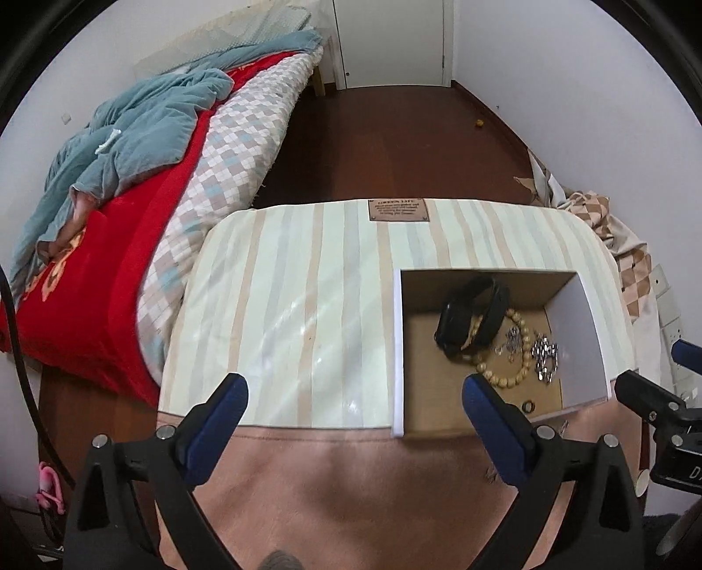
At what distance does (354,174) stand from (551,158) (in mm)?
921

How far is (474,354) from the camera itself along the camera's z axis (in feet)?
0.74

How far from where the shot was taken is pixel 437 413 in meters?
0.21

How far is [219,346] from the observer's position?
0.851ft

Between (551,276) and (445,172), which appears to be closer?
(551,276)

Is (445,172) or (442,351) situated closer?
(442,351)

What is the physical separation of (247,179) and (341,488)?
480 mm

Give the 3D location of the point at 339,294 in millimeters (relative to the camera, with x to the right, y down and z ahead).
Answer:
(-14, -4, 275)

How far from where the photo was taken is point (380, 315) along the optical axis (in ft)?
0.85

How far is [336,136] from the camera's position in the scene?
1.26 meters

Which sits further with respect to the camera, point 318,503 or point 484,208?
point 484,208

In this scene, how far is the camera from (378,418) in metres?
0.21

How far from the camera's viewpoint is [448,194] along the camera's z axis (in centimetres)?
97.6

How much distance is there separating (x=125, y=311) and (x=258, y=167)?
0.36 metres

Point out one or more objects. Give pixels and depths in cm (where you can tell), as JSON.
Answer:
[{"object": "wooden bead bracelet", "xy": [504, 372]}, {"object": "black band", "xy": [474, 311]}, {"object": "red blanket", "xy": [101, 280]}, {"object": "ring", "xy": [528, 406]}, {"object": "striped cushion", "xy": [285, 307], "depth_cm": 27.3}, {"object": "open cardboard box", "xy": [400, 350], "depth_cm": 17.1}]

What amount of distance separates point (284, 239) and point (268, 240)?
22mm

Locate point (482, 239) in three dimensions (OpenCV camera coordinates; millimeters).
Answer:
(155, -71, 292)

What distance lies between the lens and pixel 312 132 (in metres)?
1.31
